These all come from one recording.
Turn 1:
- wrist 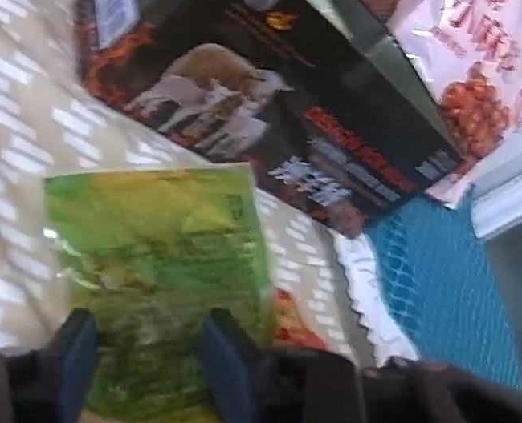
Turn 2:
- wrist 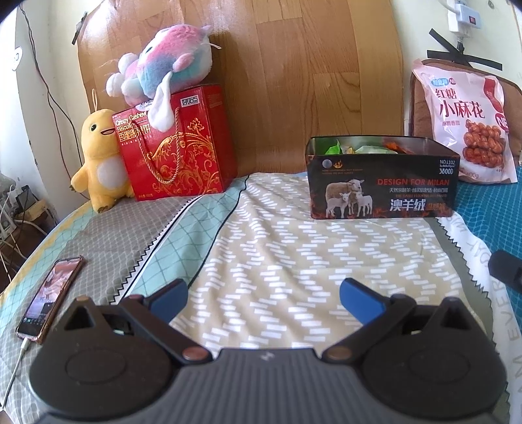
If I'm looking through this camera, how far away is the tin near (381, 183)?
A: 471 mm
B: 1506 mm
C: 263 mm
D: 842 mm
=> C
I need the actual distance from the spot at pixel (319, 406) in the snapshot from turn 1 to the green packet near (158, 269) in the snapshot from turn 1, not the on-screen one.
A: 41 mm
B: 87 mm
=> B
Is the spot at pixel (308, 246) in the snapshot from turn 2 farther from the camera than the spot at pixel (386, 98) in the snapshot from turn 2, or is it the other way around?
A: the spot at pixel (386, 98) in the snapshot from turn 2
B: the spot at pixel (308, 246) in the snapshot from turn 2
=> A
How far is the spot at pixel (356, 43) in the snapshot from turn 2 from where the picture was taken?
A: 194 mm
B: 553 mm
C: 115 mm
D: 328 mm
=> D
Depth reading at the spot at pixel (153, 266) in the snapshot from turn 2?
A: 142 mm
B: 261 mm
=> B
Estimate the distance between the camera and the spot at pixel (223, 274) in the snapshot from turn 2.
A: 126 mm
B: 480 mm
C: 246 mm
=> C
